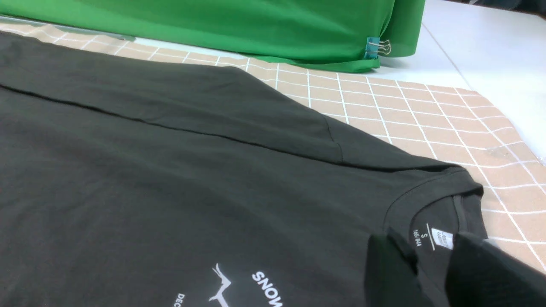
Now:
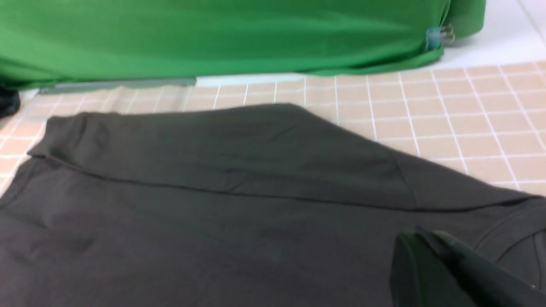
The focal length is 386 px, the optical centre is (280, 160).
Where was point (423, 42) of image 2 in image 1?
[362, 50]
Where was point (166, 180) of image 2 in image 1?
[75, 98]
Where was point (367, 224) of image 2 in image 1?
[292, 166]
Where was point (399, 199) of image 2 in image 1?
[327, 153]
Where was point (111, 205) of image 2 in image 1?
[0, 107]
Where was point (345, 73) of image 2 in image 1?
[288, 63]
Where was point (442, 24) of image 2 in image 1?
[381, 35]
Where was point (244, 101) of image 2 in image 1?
[182, 61]
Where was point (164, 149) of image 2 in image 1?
[81, 76]
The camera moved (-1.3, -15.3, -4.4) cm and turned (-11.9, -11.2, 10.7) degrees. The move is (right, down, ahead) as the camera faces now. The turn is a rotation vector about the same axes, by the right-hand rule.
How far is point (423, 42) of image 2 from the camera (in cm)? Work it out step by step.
Match in image 1: (362, 50)
Lens distortion: small
With the camera's turn undone = (362, 50) rotated by (11.9, 11.2, -10.7) degrees = (423, -77)
Shift in y = -77 − 42 = -119 px
Pixels from centre = -77 − 160 = -237 px
Depth = (focal length × move down − pixels from centre × move ahead) ÷ shift = (386 × (-15.3) − (-237) × (-4.4)) ÷ (-119) = (-5905.8 − 1042.8) ÷ (-119) = -6948.6 ÷ (-119) = 58.4 cm
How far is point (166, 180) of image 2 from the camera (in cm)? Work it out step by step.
Match in image 1: (75, 98)
Lens distortion: small
With the camera's turn undone = (75, 98) rotated by (11.9, 11.2, -10.7) degrees = (142, 53)
Shift in y = 53 − 180 = -127 px
Pixels from centre = 53 − 160 = -107 px
Depth = (focal length × move down − pixels from centre × move ahead) ÷ shift = (386 × (-15.3) − (-107) × (-4.4)) ÷ (-127) = (-5905.8 − 470.8) ÷ (-127) = -6376.6 ÷ (-127) = 50.2 cm
